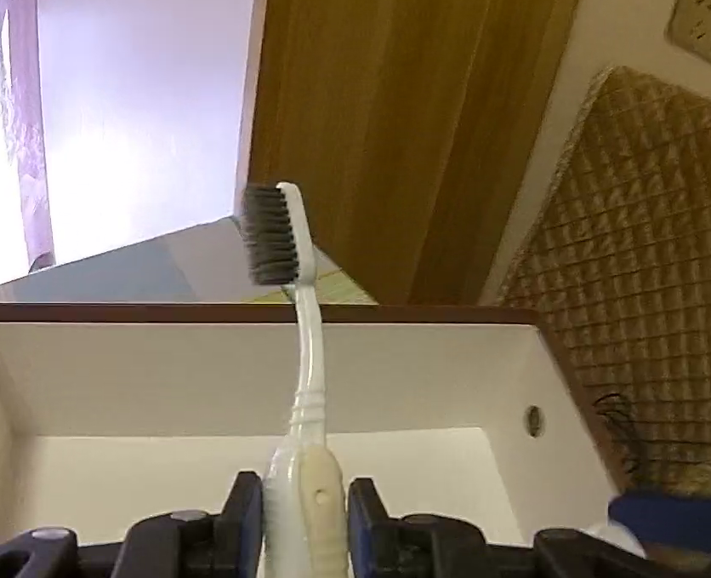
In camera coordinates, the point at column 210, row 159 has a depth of sixty-five centimetres.
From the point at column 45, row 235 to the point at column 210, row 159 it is ninety-one centimetres.
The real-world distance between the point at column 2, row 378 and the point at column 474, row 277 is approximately eighty-one centimetres.
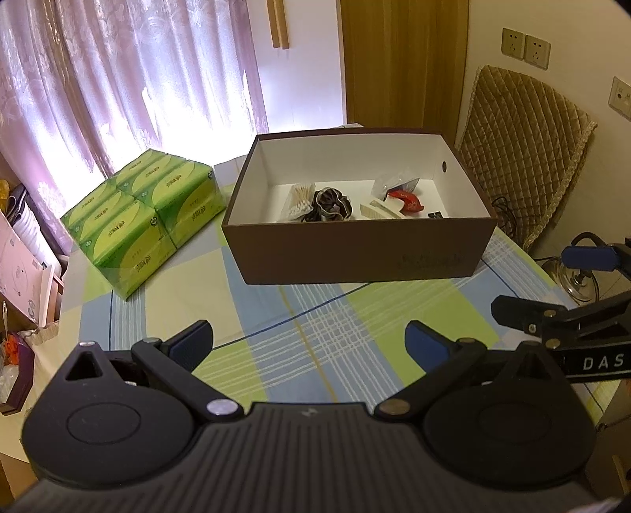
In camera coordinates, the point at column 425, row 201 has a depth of fifty-one centimetres.
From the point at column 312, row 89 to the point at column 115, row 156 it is one hundred two centimetres.
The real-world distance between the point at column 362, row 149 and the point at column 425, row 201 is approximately fifteen centimetres.
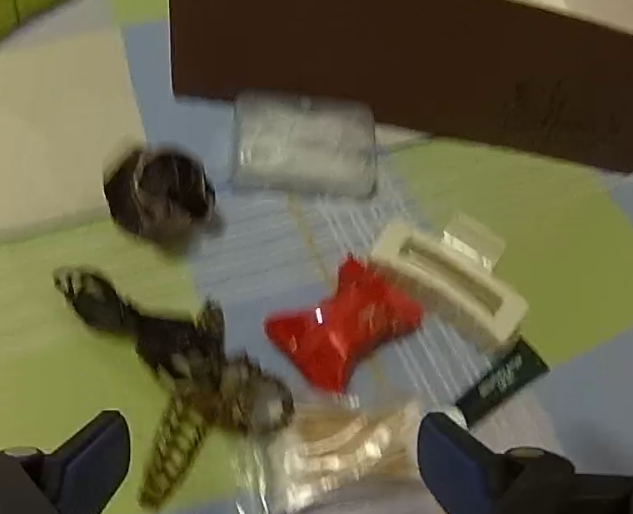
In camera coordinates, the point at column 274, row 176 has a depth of thirty-five centimetres.
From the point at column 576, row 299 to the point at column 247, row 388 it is twenty-one centimetres.
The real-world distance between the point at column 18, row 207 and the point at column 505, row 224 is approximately thirty centimetres.
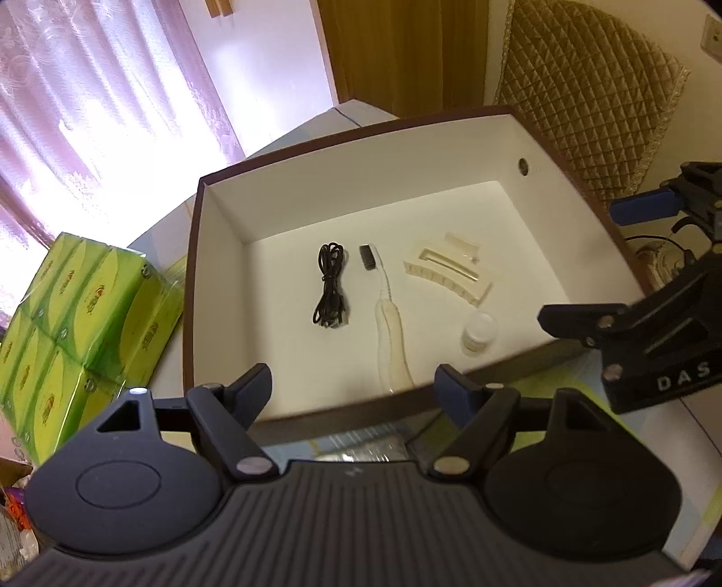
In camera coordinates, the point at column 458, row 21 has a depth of fifty-six centimetres.
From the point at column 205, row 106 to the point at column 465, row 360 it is one hundred thirty centimetres.
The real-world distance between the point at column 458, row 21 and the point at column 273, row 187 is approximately sixty-three centimetres.
